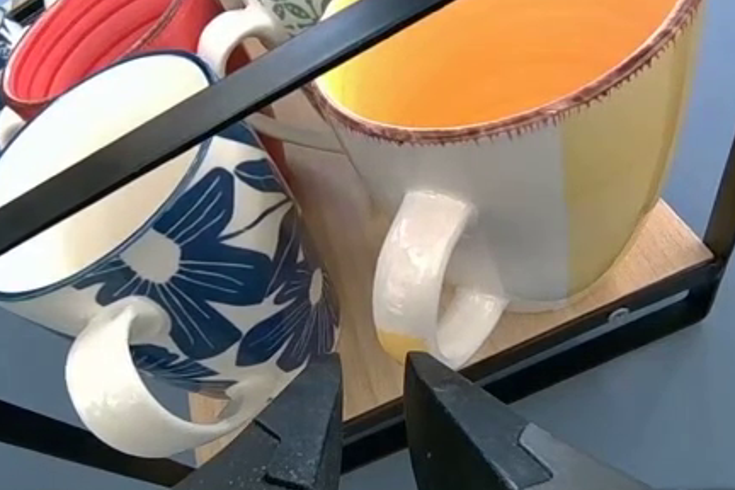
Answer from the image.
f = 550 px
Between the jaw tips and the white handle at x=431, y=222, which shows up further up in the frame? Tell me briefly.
In the frame, the white handle at x=431, y=222 appears further up.

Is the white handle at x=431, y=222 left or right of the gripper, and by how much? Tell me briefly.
0.015 meters to the right, roughly.

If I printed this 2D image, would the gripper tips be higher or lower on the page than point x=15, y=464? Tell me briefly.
In the 2D image, the gripper tips appear higher than point x=15, y=464.

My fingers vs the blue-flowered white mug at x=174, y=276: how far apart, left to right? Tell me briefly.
Looks like 0.052 meters to the left.

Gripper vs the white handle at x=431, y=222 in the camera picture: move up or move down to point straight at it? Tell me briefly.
Up, toward the white handle at x=431, y=222.

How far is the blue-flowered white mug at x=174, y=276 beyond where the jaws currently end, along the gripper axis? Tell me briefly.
About 0.039 meters.

